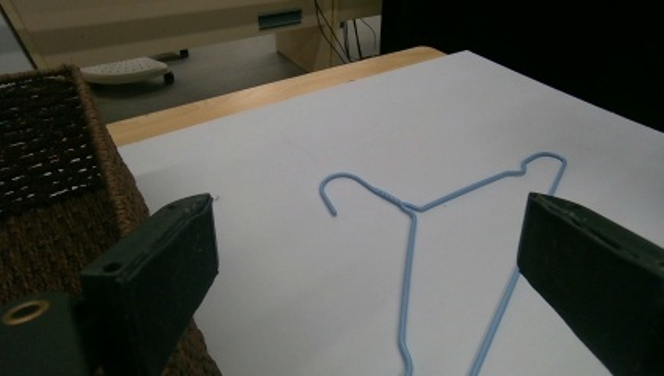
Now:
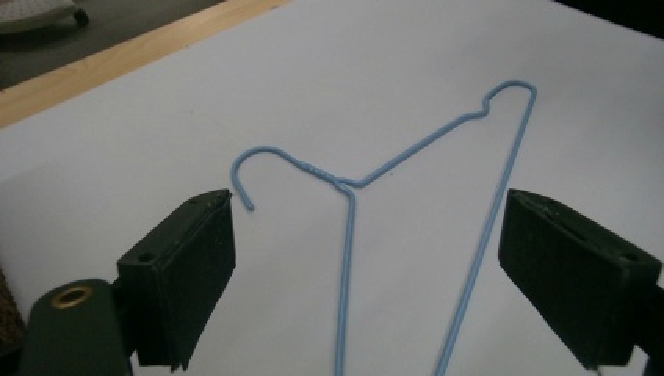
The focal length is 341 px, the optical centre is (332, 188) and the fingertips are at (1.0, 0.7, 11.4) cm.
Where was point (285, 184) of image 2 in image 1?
[361, 201]
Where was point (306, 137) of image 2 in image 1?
[378, 171]
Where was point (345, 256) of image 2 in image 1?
[408, 258]
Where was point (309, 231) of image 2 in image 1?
[379, 236]
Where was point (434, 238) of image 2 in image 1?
[479, 256]
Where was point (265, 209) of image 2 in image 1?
[344, 216]
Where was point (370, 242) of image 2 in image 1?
[427, 251]
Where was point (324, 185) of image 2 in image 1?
[392, 206]
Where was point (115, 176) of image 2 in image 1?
[229, 179]
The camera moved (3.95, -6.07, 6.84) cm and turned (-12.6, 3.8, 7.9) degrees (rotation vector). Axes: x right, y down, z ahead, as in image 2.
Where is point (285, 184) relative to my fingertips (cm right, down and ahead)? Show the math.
Match in image 1: (361, 201)
Lens distortion: small
With the camera's turn undone = (361, 201) rotated by (12.6, -3.8, -7.9) degrees = (335, 123)
Shift in y = 123 − 184 = -61 px
Pixels from centre = 123 − 188 = -65 px
Depth = (focal length × move down − pixels from centre × move ahead) / shift = (341 × (-6.07) − (-65) × 6.84) / (-61) = (-2069.87 − (-444.6)) / (-61) = -1625.27 / (-61) = 26.6 cm
Right of the camera = (x − centre x) × depth / focal length = (285 − 332) × 26.6 / 341 = -3.7 cm
Down from the camera = (y − centre y) × depth / focal length = (184 − 188) × 26.6 / 341 = -0.3 cm
Offset = (right, down, depth) − fingertips = (-3.7, -0.3, 26.6) − (1.0, 0.7, 11.4) = (-4.7, -1.0, 15.2) cm
Would closing now pinch that exact spot? no
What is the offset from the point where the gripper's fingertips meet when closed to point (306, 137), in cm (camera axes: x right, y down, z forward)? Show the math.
Match in image 1: (378, 171)
Lens distortion: small
With the camera's turn undone = (378, 171) rotated by (12.6, -3.8, -7.9) degrees = (348, 89)
Shift in y = 89 − 137 = -48 px
Pixels from centre = 89 − 188 = -99 px
Depth = (focal length × move down − pixels from centre × move ahead) / shift = (341 × (-6.07) − (-99) × 6.84) / (-48) = (-2069.87 − (-677.16)) / (-48) = -1392.71 / (-48) = 29.0 cm
Right of the camera = (x − centre x) × depth / focal length = (306 − 332) × 29.0 / 341 = -2.2 cm
Down from the camera = (y − centre y) × depth / focal length = (137 − 188) × 29.0 / 341 = -4.3 cm
Offset = (right, down, depth) − fingertips = (-2.2, -4.3, 29.0) − (1.0, 0.7, 11.4) = (-3.2, -5.0, 17.6) cm
Would closing now pinch that exact spot? no
